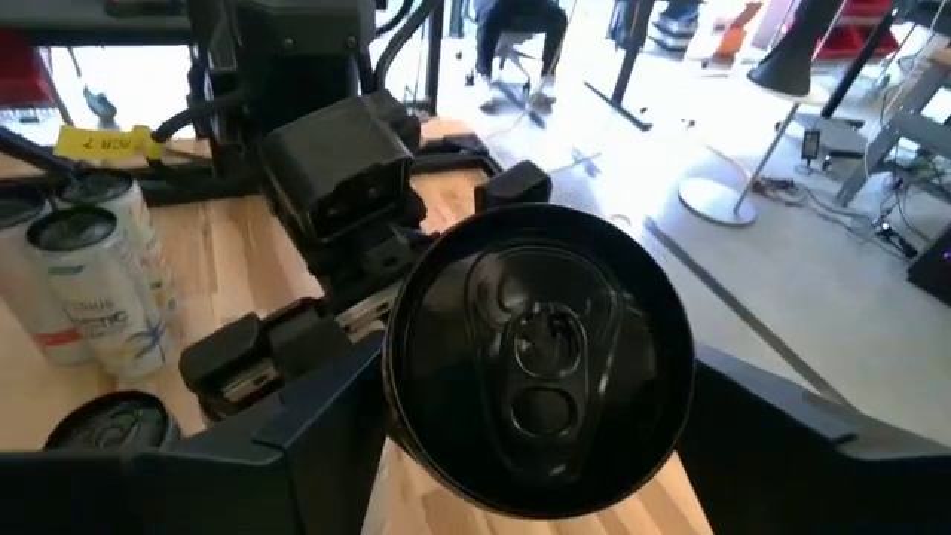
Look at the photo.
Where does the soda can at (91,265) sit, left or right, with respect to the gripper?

left

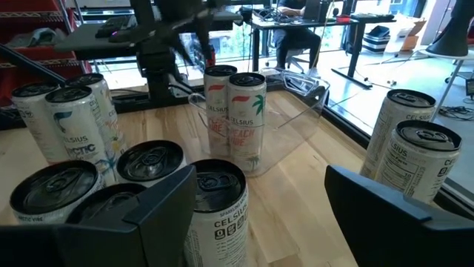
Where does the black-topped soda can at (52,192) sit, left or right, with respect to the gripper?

left

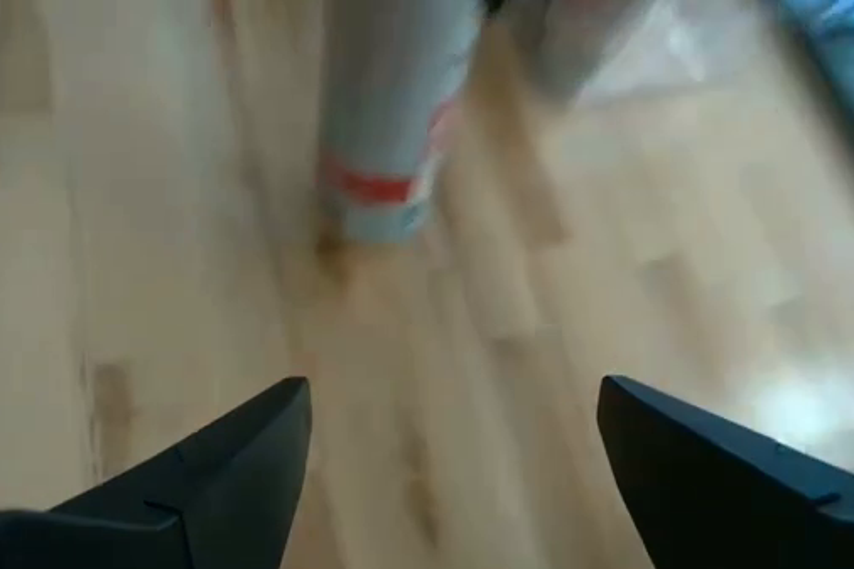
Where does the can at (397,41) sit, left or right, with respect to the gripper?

left

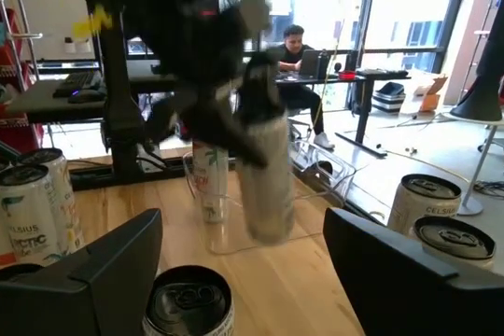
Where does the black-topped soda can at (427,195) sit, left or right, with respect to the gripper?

right

